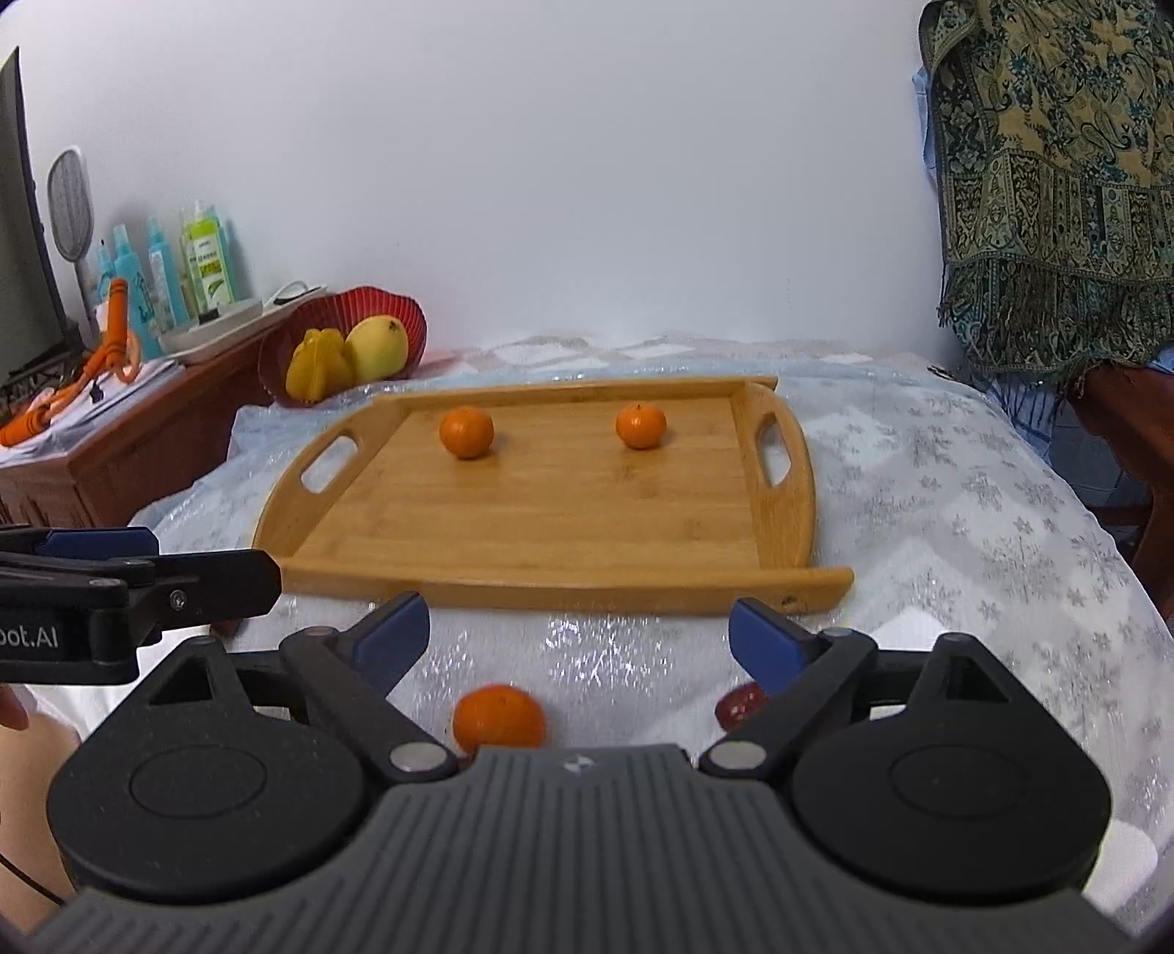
Operator: With the wooden tray near x=564, y=518 as the reference, is the red basket near x=344, y=310 to its left or right in the image?
Robot: Left
Operator: Seen from the camera, does the wooden tray near x=564, y=518 appear farther or closer than the red basket near x=344, y=310?
Robot: Closer
Operator: Moving the red basket near x=344, y=310 so it sits at the smaller orange near x=467, y=428: farther from the camera, or closer to the camera?
Robot: Closer
Operator: Where is the red basket near x=344, y=310 vertically in the frame compared to the wooden tray near x=564, y=518, up or down?
Robot: Up
Operator: Is the smaller orange near x=467, y=428 narrow enough to grasp if the fingers open to 0.093 meters?
Robot: Yep
